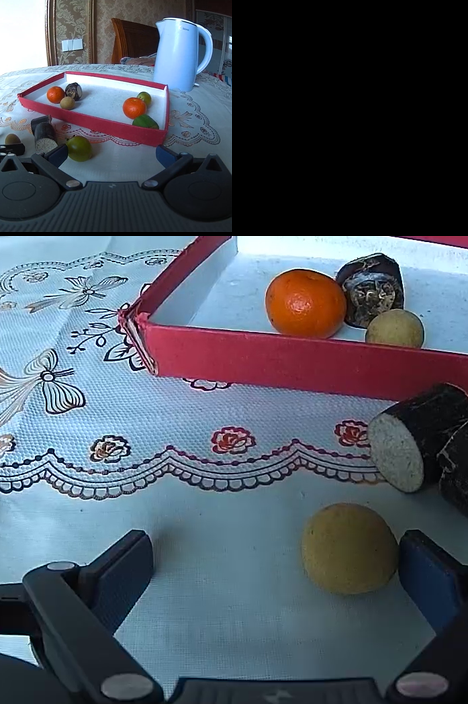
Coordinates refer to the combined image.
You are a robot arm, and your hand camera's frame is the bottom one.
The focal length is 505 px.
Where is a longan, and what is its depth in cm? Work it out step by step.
Pixel: (348, 547)
Edge pixels: (342, 502), (357, 595)
Size in pixels = √((357 − 342)² + (595 − 502)²) = 94 px
True size ≈ 2.9 cm
Distance = focal length × true size ÷ size in pixels = 505 × 2.9 ÷ 94 = 15.6 cm
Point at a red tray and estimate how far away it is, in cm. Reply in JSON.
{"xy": [415, 373], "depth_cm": 21.8}
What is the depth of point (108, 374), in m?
0.252
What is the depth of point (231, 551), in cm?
16.7
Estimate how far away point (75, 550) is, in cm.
16.3
